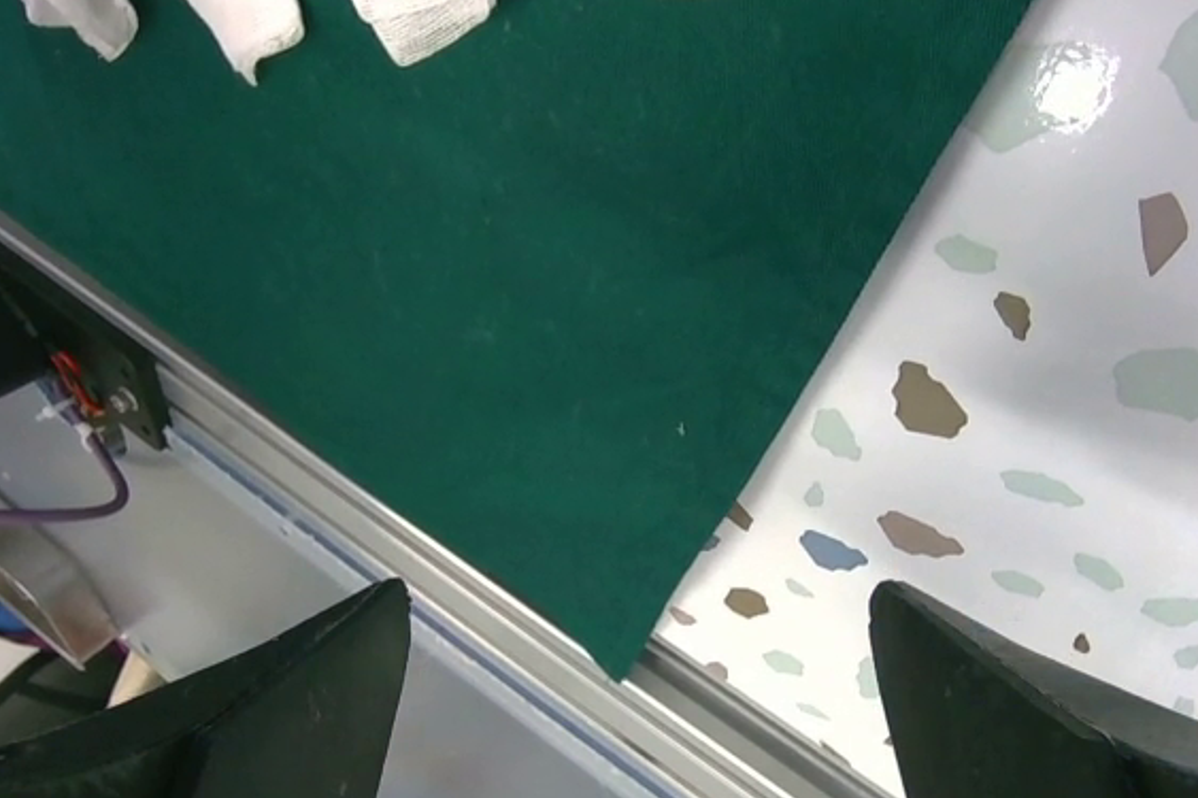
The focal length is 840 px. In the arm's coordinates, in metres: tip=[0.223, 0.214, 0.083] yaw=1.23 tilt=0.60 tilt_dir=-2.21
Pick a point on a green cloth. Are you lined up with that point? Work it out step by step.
Green cloth: pixel (537, 275)
Where the gripper would land if it went straight down: (817, 397)
Error right in the picture ≈ -0.078 m
Error up in the picture ≈ 0.011 m
Picture right, in the arm's axes = (cos(yaw), sin(yaw)) = (cos(1.23), sin(1.23)) = (0.334, 0.942)
Picture up, in the arm's axes = (-sin(yaw), cos(yaw)) = (-0.942, 0.334)
Move = error right × picture right + error up × picture up = -0.078 × (0.334, 0.942) + 0.011 × (-0.942, 0.334) = (-0.036, -0.070) m
New position = tip + move = (0.223, 0.214) + (-0.036, -0.070) = (0.187, 0.144) m
Distance to move = √((-0.036)² + (-0.070)²) = 0.079 m
Lined up (within 0.02 m)? 0.079 ≥ 0.02, so no
